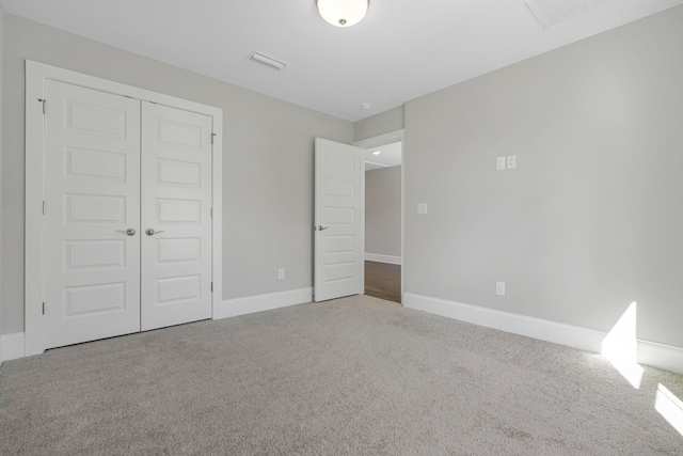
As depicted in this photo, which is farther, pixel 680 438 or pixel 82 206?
pixel 82 206

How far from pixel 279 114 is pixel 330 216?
4.69 feet

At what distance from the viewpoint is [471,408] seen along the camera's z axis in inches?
66.9

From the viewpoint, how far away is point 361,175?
4.53 meters

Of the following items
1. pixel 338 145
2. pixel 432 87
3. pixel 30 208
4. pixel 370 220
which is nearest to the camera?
pixel 30 208

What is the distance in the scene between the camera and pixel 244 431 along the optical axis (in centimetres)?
150

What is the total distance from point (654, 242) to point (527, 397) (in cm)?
155

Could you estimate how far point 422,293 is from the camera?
3.69 meters

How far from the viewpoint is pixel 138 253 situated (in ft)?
9.22

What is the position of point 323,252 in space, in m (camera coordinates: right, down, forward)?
(-0.23, 0.33, 4.07)

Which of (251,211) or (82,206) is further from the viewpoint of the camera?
(251,211)

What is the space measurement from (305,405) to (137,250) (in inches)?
84.5

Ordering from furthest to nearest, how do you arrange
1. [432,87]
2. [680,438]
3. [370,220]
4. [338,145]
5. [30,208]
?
1. [370,220]
2. [338,145]
3. [432,87]
4. [30,208]
5. [680,438]

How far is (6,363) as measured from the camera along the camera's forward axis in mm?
2195

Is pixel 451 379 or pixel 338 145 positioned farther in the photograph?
pixel 338 145

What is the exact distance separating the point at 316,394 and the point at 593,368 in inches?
78.1

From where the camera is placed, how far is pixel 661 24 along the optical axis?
7.24 ft

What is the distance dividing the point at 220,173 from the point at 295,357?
2065mm

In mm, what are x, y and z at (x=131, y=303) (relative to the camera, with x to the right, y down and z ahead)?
(-1911, 690, 2785)

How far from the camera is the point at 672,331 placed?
7.11 ft

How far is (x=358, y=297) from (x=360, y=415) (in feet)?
8.72

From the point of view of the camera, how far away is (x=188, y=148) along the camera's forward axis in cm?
310

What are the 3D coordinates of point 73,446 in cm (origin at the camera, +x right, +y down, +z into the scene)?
(-121, 99, 138)
